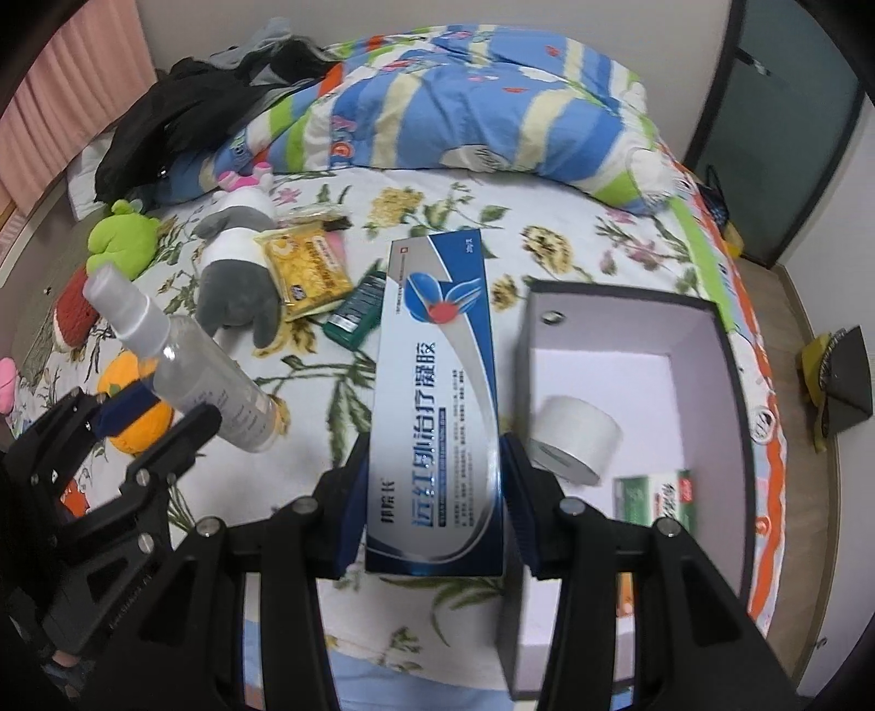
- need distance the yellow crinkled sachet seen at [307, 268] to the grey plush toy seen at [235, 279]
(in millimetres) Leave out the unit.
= 92
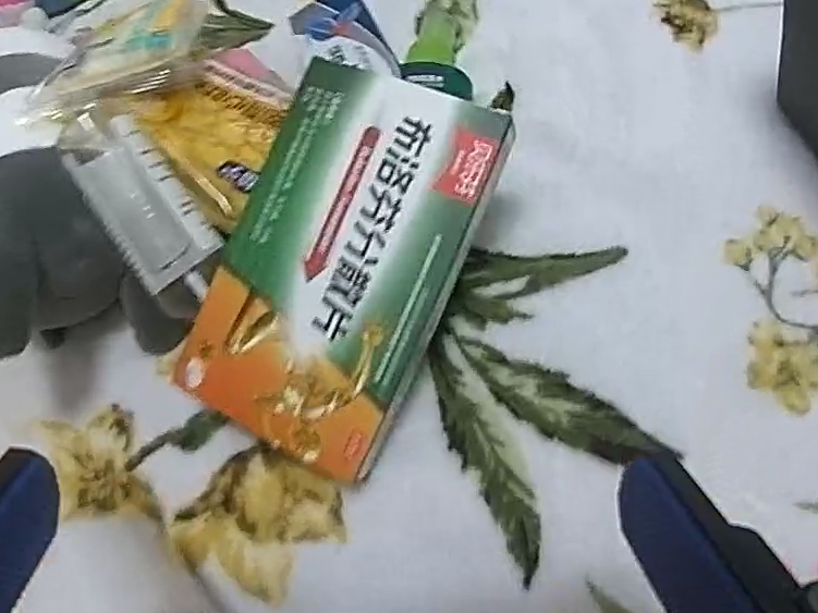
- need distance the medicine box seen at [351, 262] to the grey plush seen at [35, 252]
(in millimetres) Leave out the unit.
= 142
